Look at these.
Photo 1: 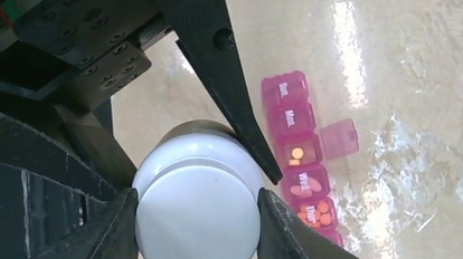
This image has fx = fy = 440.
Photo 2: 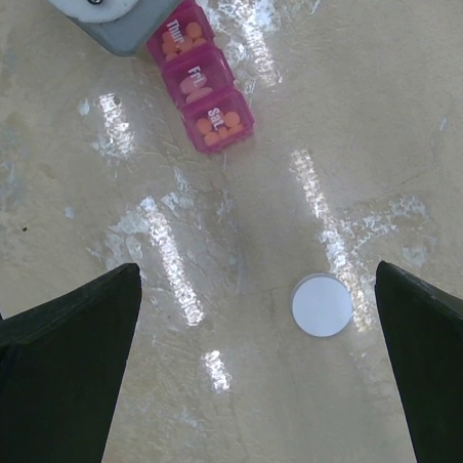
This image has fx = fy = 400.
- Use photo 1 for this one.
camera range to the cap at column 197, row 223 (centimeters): 13.3
